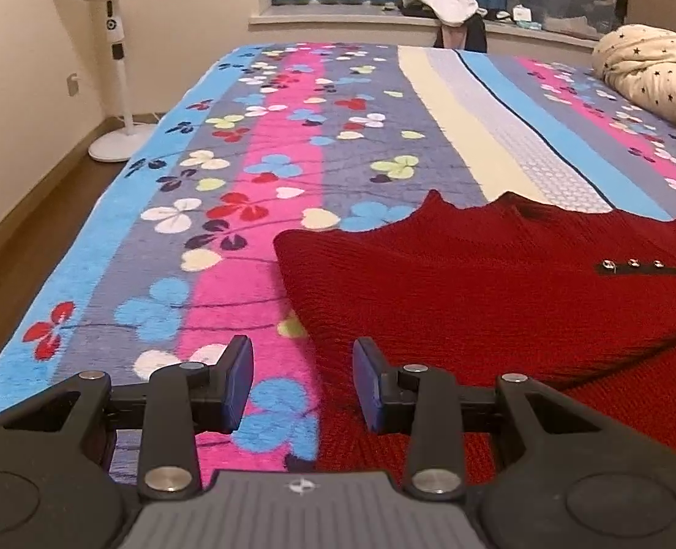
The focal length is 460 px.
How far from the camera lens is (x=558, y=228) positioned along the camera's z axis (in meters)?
0.46

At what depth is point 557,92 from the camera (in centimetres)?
108.8

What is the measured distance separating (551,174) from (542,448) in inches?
25.22

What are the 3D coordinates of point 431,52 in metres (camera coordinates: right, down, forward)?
(0.313, -0.709, 1.329)

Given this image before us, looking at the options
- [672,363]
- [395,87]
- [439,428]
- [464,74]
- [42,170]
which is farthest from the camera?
[42,170]

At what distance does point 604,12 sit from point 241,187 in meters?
2.30

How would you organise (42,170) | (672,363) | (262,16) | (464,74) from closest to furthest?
(672,363) → (464,74) → (42,170) → (262,16)

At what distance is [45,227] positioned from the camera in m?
1.33

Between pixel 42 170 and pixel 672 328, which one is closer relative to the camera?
pixel 672 328

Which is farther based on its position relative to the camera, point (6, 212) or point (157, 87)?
point (157, 87)

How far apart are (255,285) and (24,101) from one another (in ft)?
4.95

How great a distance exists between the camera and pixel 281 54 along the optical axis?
1201 mm

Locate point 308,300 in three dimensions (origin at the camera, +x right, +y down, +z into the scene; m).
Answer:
(-0.021, 0.019, 0.337)

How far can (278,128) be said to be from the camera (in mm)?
708

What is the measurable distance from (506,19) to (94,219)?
2236 millimetres

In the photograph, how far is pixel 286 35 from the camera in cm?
181.4

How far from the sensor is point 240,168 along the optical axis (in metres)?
0.59

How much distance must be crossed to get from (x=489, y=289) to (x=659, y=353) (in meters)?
0.17

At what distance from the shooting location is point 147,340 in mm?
327

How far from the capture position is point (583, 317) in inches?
12.76

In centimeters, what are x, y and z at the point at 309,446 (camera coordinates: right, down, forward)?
(-1.6, 10.6, 26.7)

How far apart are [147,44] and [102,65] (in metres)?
0.23
